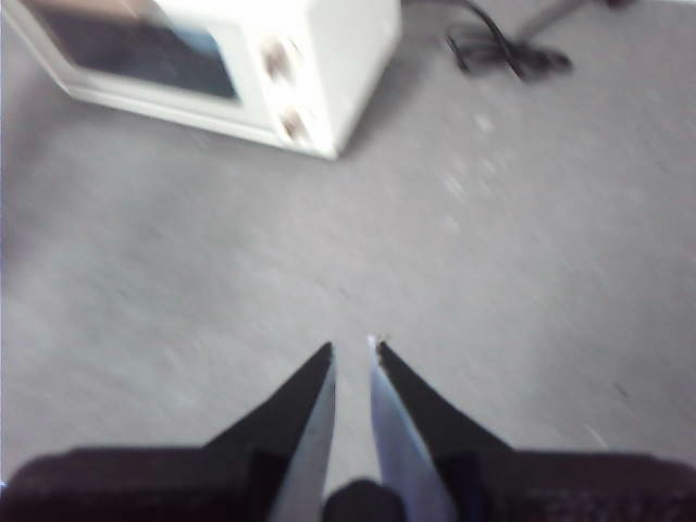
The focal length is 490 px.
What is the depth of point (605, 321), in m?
0.430
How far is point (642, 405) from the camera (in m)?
0.395
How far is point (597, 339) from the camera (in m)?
0.423
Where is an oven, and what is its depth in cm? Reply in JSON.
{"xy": [234, 60], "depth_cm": 44.2}
